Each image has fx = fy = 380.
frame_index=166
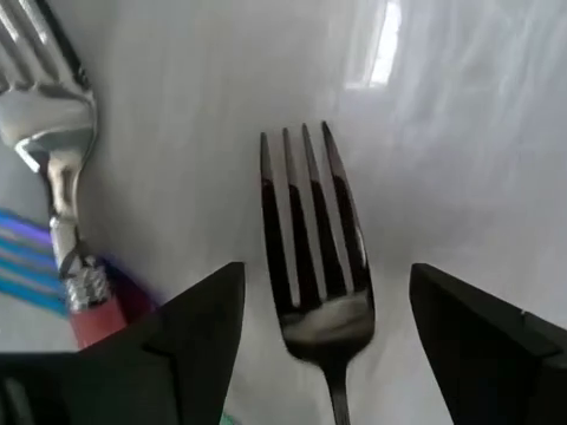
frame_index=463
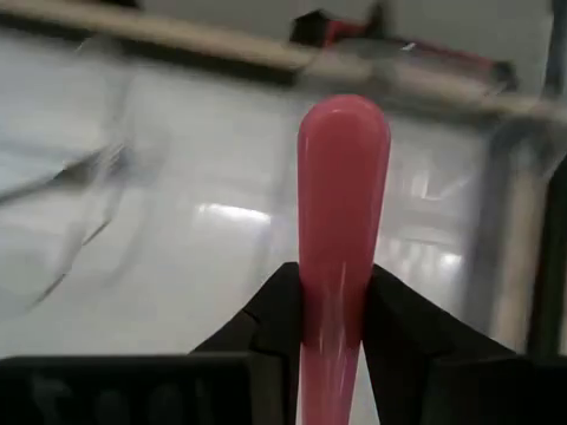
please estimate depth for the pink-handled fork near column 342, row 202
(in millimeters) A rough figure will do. Roughly 82 mm.
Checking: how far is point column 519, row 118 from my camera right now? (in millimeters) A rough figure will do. I'd estimate 312 mm.
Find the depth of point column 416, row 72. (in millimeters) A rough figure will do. Its depth is about 311 mm.
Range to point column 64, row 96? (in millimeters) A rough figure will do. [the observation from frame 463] 352 mm, roughly.
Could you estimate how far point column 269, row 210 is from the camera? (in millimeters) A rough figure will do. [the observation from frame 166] Around 103 mm.
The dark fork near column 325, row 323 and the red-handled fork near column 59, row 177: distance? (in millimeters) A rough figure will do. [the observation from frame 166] Looks like 80 mm.
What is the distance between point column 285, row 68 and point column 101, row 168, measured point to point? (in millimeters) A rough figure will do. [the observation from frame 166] 57 mm
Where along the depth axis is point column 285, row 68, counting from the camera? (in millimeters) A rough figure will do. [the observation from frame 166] Roughly 100 mm from the viewpoint.
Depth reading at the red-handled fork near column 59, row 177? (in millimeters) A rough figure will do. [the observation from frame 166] I'd estimate 103 mm.
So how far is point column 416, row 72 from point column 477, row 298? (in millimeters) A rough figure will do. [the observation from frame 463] About 184 mm apart.
